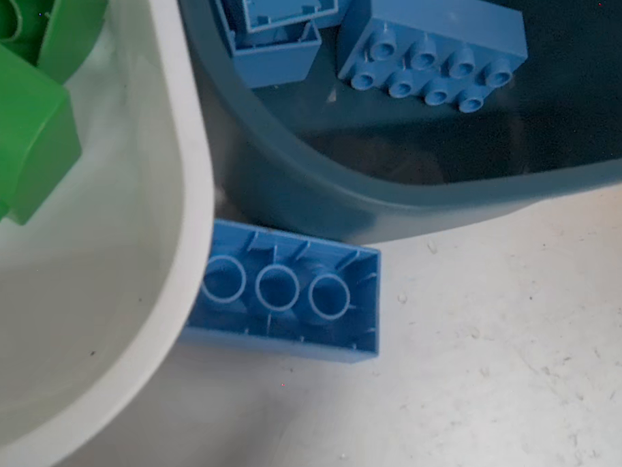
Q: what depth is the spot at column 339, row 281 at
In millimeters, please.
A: 139 mm
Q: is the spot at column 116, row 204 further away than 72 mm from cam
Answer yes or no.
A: yes
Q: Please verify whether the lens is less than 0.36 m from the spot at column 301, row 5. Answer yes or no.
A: yes
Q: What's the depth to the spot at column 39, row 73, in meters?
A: 0.122 m
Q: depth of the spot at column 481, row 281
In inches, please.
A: 7.2 in
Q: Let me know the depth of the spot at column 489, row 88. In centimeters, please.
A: 19.3 cm
